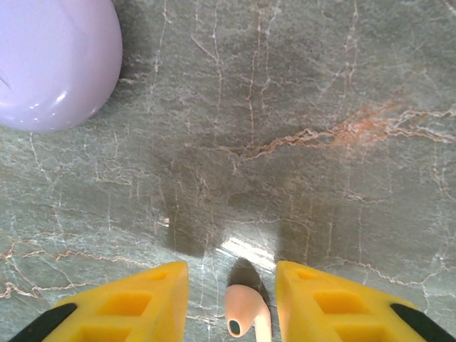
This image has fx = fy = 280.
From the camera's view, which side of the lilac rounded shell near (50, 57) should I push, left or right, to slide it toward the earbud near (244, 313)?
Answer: Left.
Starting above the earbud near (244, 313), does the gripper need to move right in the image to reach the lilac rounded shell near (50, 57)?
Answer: No.
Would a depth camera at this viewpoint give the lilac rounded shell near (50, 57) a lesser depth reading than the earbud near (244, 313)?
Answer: Yes.
